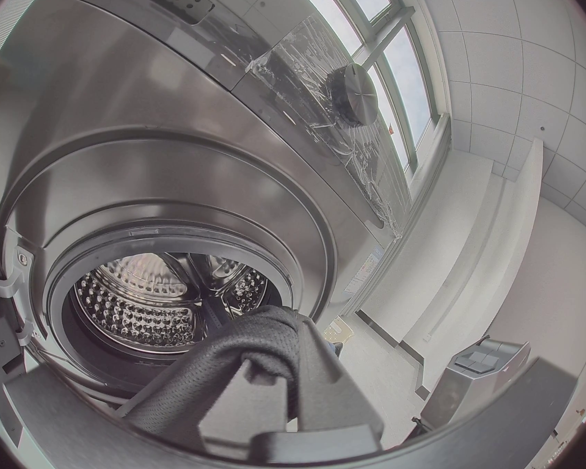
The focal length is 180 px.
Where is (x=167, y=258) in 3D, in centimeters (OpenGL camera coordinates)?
(-31.7, -6.5, -39.6)

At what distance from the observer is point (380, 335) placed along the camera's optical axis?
1.96 meters

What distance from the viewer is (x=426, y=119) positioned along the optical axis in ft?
5.12

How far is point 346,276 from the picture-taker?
0.30 m

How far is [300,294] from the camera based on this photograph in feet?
0.86

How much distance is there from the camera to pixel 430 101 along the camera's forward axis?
140.8 cm

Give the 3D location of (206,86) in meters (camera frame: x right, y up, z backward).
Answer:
(-0.053, 0.091, -0.082)

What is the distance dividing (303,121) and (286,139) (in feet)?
0.07

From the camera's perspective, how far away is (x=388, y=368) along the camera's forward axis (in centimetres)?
133.6

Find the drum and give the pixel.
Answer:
[143,296]

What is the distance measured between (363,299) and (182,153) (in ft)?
7.86

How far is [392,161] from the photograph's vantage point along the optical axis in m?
0.23

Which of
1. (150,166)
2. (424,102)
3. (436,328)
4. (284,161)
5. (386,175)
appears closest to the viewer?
(150,166)

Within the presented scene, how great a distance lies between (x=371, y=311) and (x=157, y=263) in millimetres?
2375

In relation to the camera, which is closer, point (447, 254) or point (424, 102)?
point (424, 102)

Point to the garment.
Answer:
(260, 345)

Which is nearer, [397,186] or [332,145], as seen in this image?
[332,145]

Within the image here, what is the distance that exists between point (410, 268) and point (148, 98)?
2.48 meters

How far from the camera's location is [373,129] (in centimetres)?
17.5
